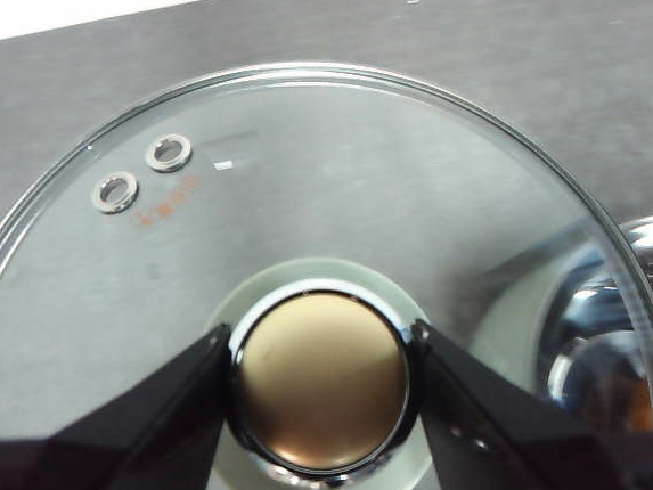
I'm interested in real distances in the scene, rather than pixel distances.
Q: How far from pixel (253, 161) is pixel (30, 318)? A rough figure will do.
A: 23cm
Q: Determine whether pixel (253, 161) is located at a distance greater than 80cm from the camera. (Y/N)
A: N
Q: Of pixel (362, 239) and pixel (549, 185), which one is farther from the camera?
A: pixel (362, 239)
Q: Of the two, pixel (30, 318) and pixel (198, 81), which is closest to the camera?
A: pixel (198, 81)
Q: If I'm looking through this camera, how far away is pixel (76, 283)? A rough figure will do.
A: 45cm
